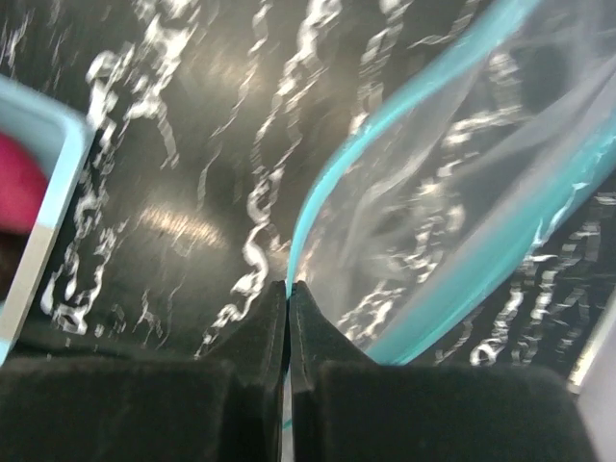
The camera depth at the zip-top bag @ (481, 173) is 38 cm.
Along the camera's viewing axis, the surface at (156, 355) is 36 cm out.
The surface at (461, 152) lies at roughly 37 cm from the camera.
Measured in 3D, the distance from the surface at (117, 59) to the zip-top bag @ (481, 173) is 31 cm.
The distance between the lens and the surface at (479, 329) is 42 cm.
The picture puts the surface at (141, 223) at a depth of 33 cm.
